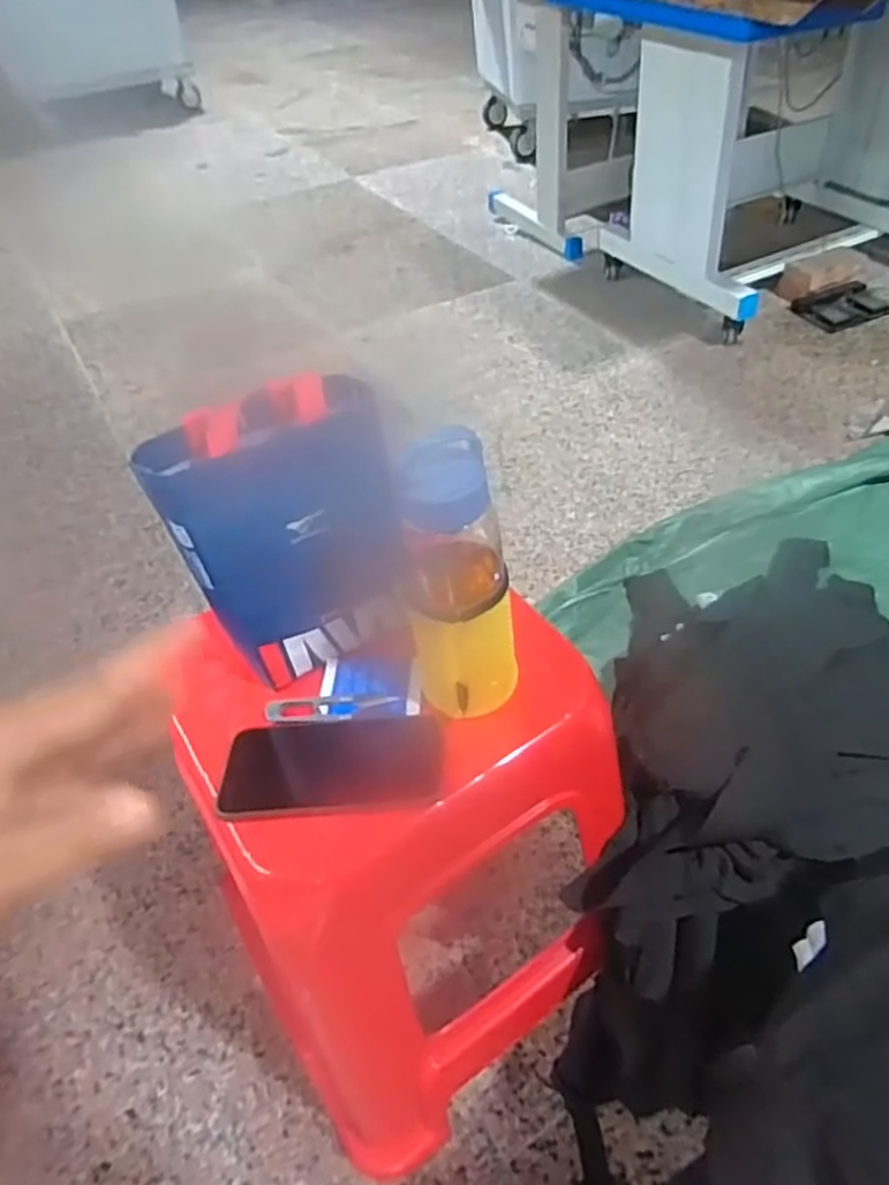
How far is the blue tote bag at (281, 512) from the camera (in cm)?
58.2
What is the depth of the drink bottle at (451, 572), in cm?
53.6
